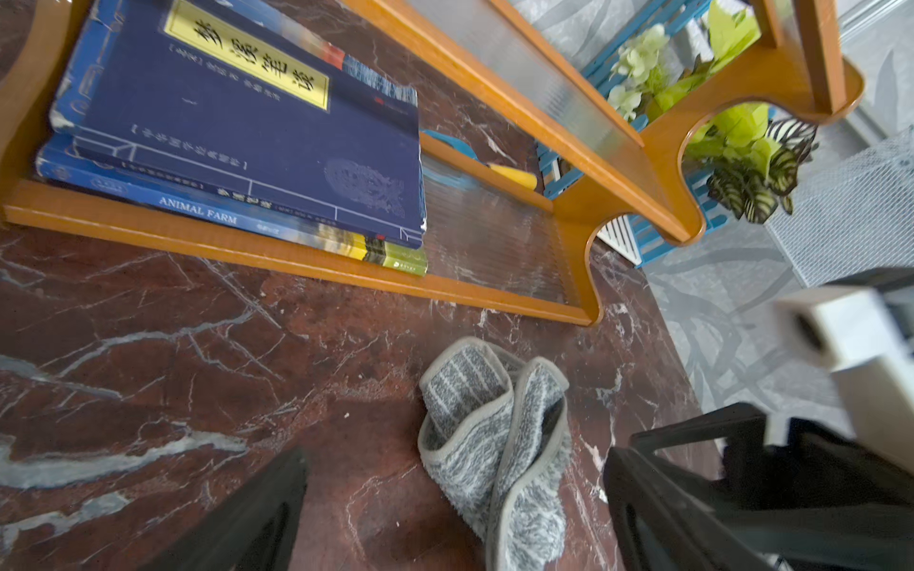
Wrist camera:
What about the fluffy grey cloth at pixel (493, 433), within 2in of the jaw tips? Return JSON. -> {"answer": false}
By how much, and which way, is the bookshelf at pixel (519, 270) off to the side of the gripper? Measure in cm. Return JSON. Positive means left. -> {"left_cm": -8.0}
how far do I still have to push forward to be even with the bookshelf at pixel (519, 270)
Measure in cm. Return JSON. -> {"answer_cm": 30.1}
